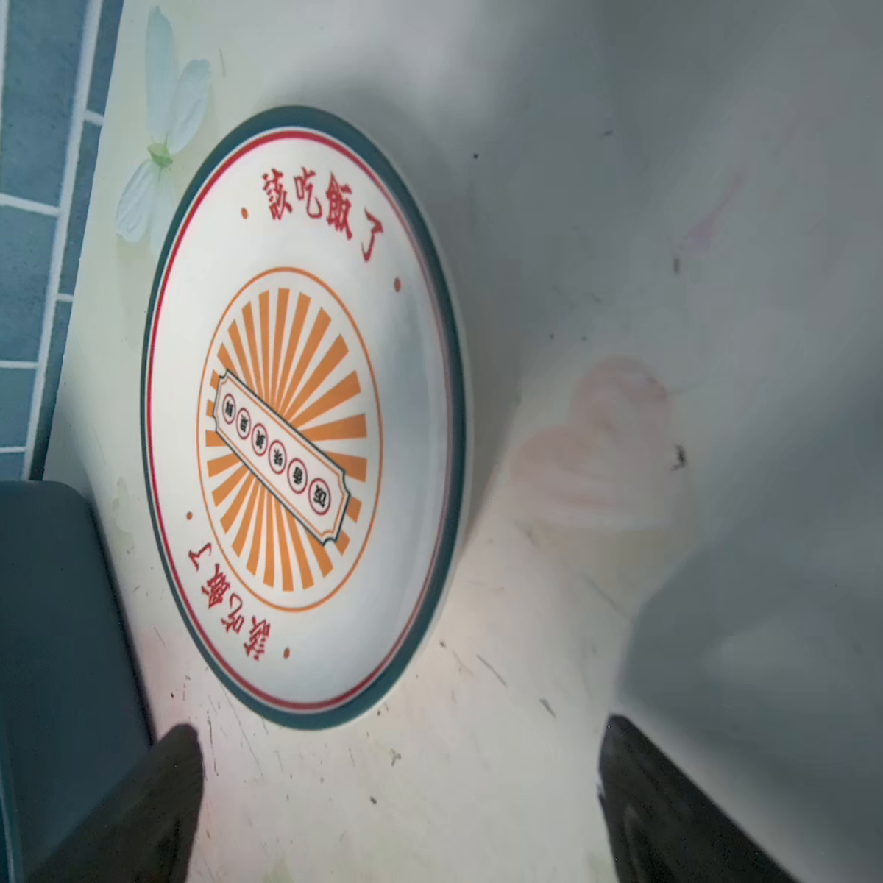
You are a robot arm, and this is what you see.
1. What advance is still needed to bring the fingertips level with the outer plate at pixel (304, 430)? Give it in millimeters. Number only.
95
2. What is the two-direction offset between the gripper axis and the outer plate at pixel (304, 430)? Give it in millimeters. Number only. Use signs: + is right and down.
[-28, -20]
